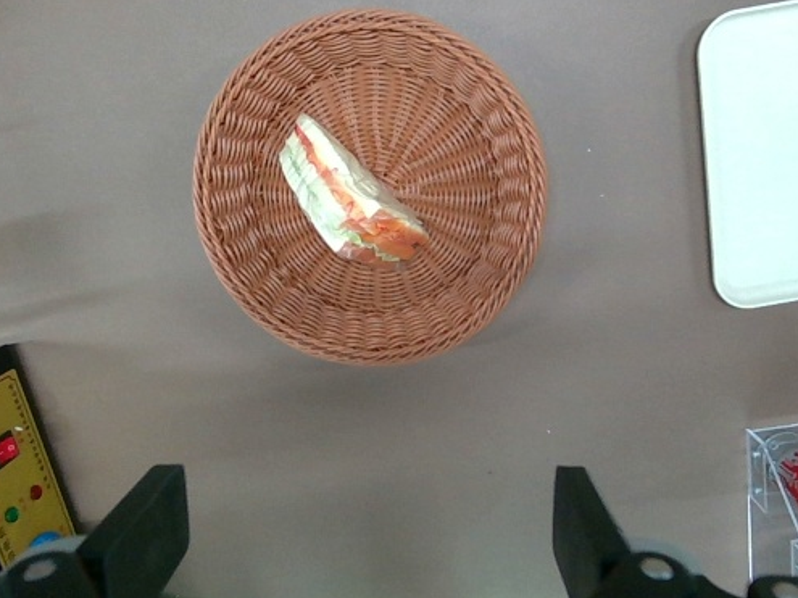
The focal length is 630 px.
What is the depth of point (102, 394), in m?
0.618
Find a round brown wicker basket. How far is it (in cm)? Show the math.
Position in the image: (419, 105)
Edges: (369, 10), (369, 363)
Apparent size = 363 - 10 = 353 px
Real size: about 28.9 cm
Depth = focal length * real size / apparent size = 630 * 28.9 / 353 = 51.6 cm
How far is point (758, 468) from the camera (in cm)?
63.0
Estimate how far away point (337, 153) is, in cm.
48.7
